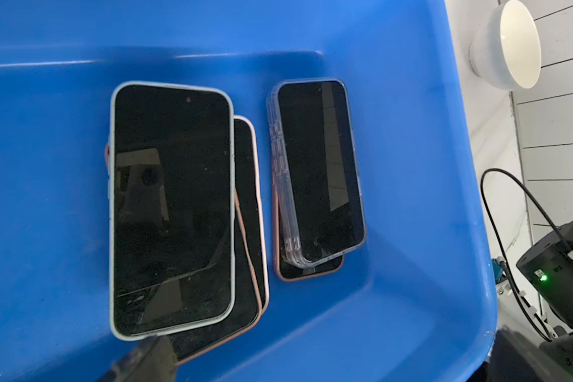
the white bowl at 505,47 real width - 0.112 meters
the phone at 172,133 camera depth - 0.229 meters
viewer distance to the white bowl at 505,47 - 0.485 meters
